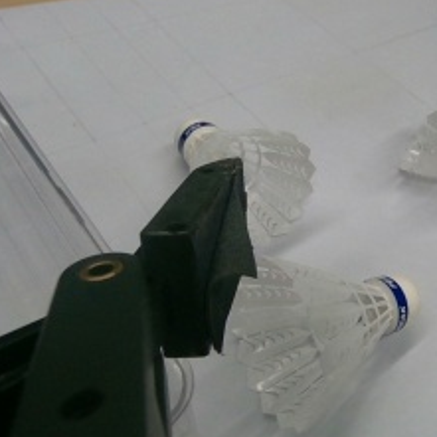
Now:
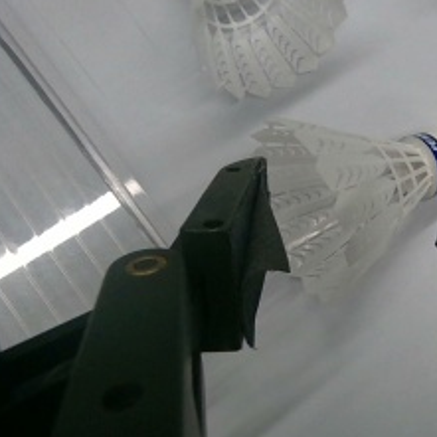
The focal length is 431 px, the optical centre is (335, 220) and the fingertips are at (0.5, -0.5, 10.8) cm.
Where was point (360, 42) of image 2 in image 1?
[324, 213]
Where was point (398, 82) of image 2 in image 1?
[356, 242]
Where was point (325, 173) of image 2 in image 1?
[300, 291]
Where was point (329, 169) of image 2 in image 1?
[303, 288]
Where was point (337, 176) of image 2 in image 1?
[310, 295]
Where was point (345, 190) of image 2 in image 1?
[316, 309]
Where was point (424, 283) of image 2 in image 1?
[397, 419]
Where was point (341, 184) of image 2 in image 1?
[313, 302]
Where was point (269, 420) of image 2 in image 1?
out of view
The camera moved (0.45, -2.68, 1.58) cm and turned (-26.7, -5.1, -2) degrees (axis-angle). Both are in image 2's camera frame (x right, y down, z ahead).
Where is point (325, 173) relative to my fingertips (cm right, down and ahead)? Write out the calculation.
Match in image 1: (300, 291)
Lens distortion: small
Corrected for the turn = (300, 291) rotated by (26.7, 5.1, 2) degrees = (340, 85)
Parallax in y = 85 − 173 = -88 px
Pixels from centre = 85 − 220 = -135 px
Depth = (focal length × move down − pixels from centre × move ahead) / parallax = (431 × (-2.68) − (-135) × 1.58) / (-88) = (-1155.08 − (-213.3)) / (-88) = -941.78 / (-88) = 10.7 cm
Right of the camera = (x − centre x) × depth / focal length = (325 − 335) × 10.7 / 431 = -0.2 cm
Down from the camera = (y − centre y) × depth / focal length = (173 − 220) × 10.7 / 431 = -1.2 cm
From the fingertips = (right, down, depth) − fingertips = (-0.2, -1.2, 10.7) − (0.5, -0.5, 10.8) = (-0.7, -0.7, -0.1) cm
Is that point where the fingertips would close? yes
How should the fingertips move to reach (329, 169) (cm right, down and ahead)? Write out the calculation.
Match in image 1: (303, 288)
Lens distortion: small
Corrected for the turn = (303, 288) rotated by (26.7, 5.1, 2) degrees = (343, 82)
Parallax in y = 82 − 169 = -87 px
Pixels from centre = 82 − 220 = -138 px
Depth = (focal length × move down − pixels from centre × move ahead) / parallax = (431 × (-2.68) − (-138) × 1.58) / (-87) = (-1155.08 − (-218.04)) / (-87) = -937.04 / (-87) = 10.8 cm
Right of the camera = (x − centre x) × depth / focal length = (329 − 335) × 10.8 / 431 = -0.2 cm
Down from the camera = (y − centre y) × depth / focal length = (169 − 220) × 10.8 / 431 = -1.3 cm
From the fingertips = (right, down, depth) − fingertips = (-0.2, -1.3, 10.8) − (0.5, -0.5, 10.8) = (-0.7, -0.8, 0.0) cm
Is that point where the fingertips would close? yes
